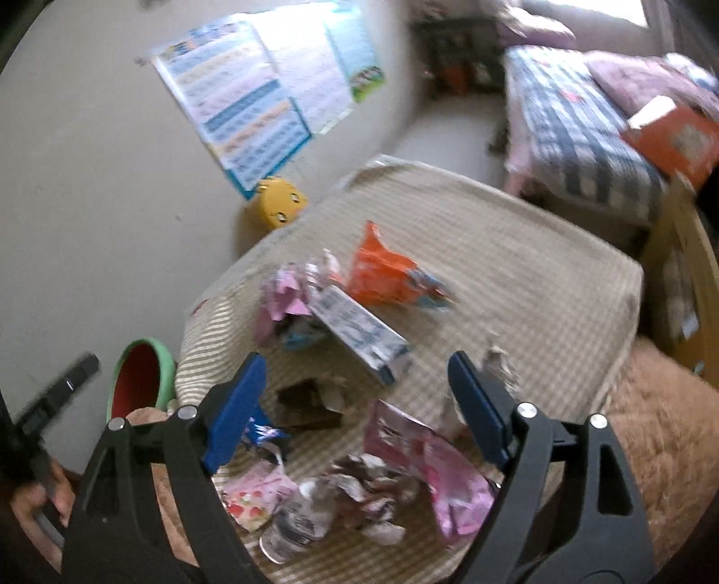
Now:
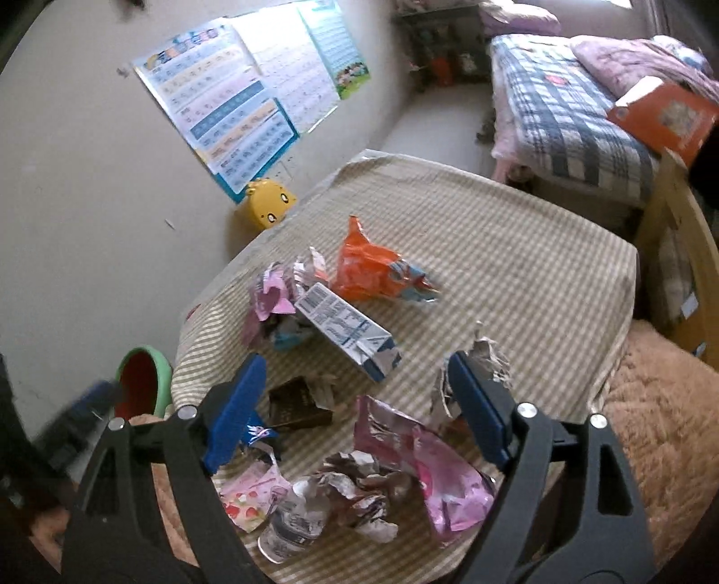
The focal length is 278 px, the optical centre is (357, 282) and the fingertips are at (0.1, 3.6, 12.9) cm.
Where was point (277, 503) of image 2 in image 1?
[281, 503]
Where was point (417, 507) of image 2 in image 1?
[421, 511]
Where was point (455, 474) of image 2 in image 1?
[463, 479]
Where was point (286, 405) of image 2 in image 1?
[295, 406]
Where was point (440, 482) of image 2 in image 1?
[448, 486]
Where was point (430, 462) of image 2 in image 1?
[439, 467]
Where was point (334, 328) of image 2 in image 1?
[348, 331]
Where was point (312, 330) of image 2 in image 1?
[325, 332]
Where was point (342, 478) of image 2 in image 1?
[351, 480]
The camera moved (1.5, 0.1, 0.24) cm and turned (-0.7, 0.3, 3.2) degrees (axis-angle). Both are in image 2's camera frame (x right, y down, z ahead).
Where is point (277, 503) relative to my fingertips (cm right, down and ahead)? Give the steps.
Same point in image 1: (281, 503)
Lens distortion: too large to triangulate
Depth by eye ≈ 18.5 cm
Right of the camera ≈ -7.4 cm
Down from the camera ≈ 20.3 cm
Offset = (right, down, depth) - fingertips = (-7.4, 20.3, 18.5) - (0.1, 3.6, 12.9) = (-7.5, 16.7, 5.6) cm
Would the fingertips close on that exact spot? no
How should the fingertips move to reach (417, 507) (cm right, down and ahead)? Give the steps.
Same point in image 1: (421, 511)
Lens distortion: too large to triangulate
Depth by eye ≈ 16.4 cm
Right of the camera ≈ 4.8 cm
Down from the camera ≈ 18.1 cm
Offset = (right, down, depth) - fingertips = (4.8, 18.1, 16.4) - (0.1, 3.6, 12.9) = (4.7, 14.5, 3.5) cm
Would the fingertips close on that exact spot? no
